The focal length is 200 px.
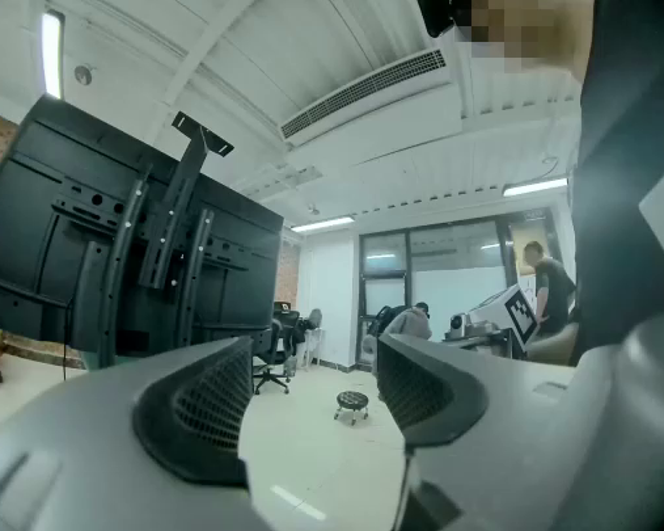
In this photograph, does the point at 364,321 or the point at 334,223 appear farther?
the point at 364,321

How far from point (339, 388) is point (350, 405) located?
933mm

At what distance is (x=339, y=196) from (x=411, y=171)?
4.037ft

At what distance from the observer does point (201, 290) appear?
645 mm

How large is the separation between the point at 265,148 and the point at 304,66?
1.123m

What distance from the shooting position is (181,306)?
1.609 feet

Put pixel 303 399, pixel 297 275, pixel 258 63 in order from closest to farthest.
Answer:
pixel 258 63
pixel 303 399
pixel 297 275

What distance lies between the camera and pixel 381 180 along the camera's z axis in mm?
2676

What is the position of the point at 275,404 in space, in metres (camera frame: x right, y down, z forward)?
(-0.619, 1.631, 2.029)

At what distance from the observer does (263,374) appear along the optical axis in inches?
98.36

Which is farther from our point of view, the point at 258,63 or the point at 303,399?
the point at 303,399

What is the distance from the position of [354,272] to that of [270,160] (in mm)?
2533

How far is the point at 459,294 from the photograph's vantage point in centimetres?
308.8

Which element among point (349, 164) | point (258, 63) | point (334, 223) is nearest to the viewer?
point (258, 63)

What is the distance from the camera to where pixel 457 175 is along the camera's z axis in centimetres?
237.8

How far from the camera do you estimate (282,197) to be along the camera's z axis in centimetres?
301.4

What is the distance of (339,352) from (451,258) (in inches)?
103.12

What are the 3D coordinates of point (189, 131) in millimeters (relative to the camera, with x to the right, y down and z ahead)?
(-561, -520, 559)

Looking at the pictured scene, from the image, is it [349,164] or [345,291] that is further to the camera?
[345,291]

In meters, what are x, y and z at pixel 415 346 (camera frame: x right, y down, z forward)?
(0.035, 0.034, 0.077)

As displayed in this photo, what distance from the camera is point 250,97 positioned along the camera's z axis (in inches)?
52.21

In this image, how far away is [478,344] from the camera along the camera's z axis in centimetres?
17.8

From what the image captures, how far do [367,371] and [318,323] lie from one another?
1.299 meters
